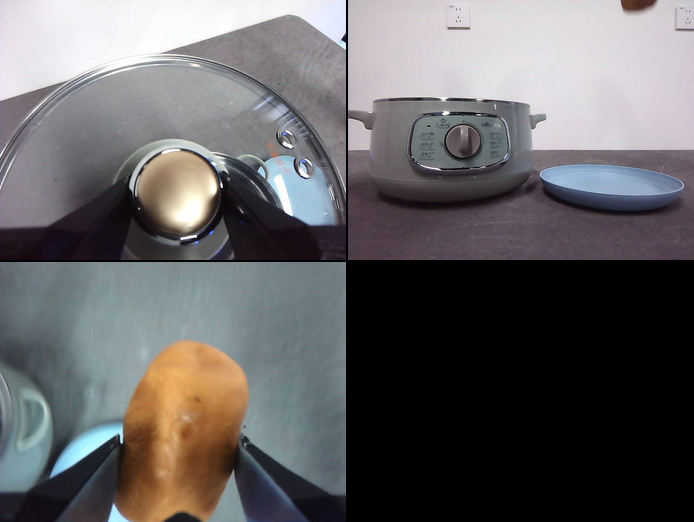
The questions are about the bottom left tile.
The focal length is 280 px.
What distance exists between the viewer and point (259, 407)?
18.11 inches

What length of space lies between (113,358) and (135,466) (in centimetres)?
38.8

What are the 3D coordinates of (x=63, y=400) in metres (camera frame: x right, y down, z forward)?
(-0.182, 0.014, 0.462)

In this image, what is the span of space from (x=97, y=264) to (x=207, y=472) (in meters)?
0.528

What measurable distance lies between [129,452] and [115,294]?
1.494ft

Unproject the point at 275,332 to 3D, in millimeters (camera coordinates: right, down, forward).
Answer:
(183, -106, 491)

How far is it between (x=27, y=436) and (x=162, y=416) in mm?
284

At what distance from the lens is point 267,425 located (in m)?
0.453

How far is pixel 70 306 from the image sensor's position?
0.508 meters

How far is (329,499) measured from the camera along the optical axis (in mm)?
66

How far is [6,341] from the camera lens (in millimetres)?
489

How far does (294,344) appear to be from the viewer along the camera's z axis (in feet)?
1.593

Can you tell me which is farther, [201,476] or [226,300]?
[226,300]

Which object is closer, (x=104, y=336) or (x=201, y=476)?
(x=201, y=476)

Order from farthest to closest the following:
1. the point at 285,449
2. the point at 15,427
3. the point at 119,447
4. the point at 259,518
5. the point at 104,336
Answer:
the point at 104,336, the point at 285,449, the point at 15,427, the point at 119,447, the point at 259,518

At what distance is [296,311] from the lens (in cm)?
50.1

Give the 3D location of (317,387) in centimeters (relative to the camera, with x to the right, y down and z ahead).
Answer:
(24.5, -0.7, 46.8)

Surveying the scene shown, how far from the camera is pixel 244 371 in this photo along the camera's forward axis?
0.472 metres

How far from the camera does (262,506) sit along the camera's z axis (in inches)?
3.80

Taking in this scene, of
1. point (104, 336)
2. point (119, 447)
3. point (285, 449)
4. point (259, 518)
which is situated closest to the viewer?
point (259, 518)

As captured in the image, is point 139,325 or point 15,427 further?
point 139,325

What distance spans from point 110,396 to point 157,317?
6.58 inches

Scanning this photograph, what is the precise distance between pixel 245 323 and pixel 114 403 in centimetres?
27.1
